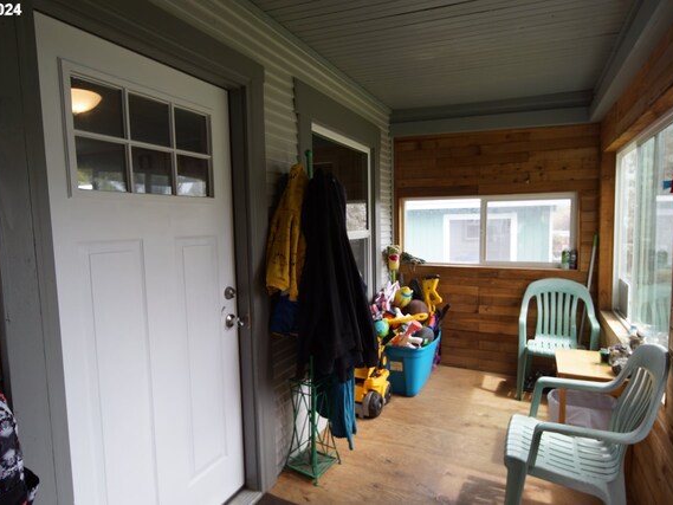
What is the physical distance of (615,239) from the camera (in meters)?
3.13

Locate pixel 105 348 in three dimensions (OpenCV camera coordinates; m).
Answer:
(-0.80, 0.33, 1.42)

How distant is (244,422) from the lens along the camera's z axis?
209cm

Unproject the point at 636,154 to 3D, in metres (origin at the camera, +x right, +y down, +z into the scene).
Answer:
(1.99, -0.65, 2.63)

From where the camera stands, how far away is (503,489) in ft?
6.94

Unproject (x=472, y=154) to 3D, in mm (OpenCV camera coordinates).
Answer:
(1259, -907, 3697)

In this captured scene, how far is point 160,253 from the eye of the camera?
5.33ft

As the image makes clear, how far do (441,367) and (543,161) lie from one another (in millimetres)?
2102

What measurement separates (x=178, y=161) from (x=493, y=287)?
2974 mm

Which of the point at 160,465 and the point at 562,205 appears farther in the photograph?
the point at 562,205

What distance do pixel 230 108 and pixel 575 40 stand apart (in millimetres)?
1984

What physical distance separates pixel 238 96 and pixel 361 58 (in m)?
1.02

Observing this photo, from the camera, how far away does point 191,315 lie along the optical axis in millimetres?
1779

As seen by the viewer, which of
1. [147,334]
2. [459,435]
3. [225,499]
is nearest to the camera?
[147,334]

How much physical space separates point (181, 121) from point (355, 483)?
2.02 metres

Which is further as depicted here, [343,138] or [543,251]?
[543,251]

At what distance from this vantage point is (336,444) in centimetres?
260

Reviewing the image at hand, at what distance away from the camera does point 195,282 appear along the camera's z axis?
5.90 feet

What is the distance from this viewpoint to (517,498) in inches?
67.3

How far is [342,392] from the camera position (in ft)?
7.27

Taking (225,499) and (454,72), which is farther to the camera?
(454,72)

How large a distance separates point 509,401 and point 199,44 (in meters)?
3.15

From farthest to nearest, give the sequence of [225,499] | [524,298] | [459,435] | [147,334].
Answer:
[524,298] → [459,435] → [225,499] → [147,334]
